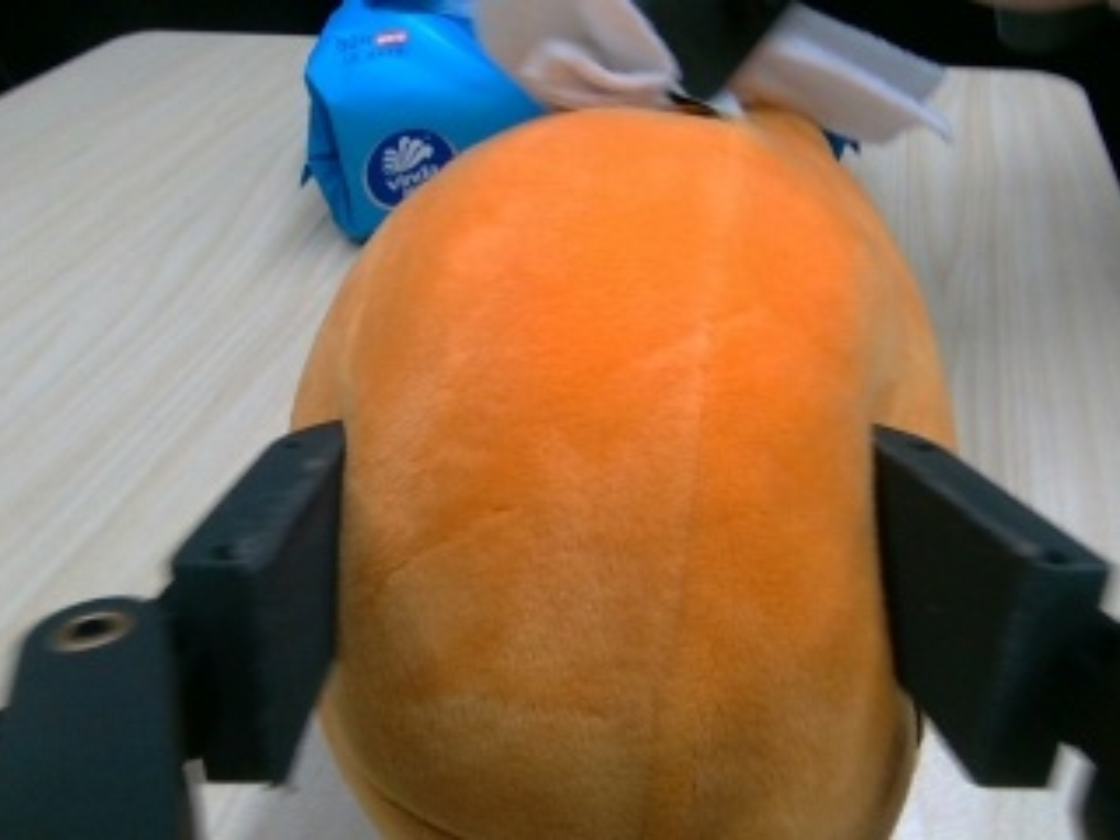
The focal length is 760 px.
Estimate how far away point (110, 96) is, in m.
0.454
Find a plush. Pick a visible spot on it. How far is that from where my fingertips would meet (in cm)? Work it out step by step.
Where the fingertips would meet: at (593, 470), depth ≈ 11.4 cm
Plush: at (624, 344), depth ≈ 7.7 cm
Forward = object depth − fingertip depth = 7.7 − 11.4 = -3.7 cm
Right of the fingertips ≈ 0.0 cm
Down from the fingertips ≈ -1.5 cm
Straight-line distance = √(forward² + right² + down²) = √((-3.7)² + 0.0² + (-1.5)²) = 4.0 cm
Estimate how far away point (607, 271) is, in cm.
8.1
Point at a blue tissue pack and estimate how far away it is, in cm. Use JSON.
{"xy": [411, 96], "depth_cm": 27.0}
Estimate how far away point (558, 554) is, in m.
0.073
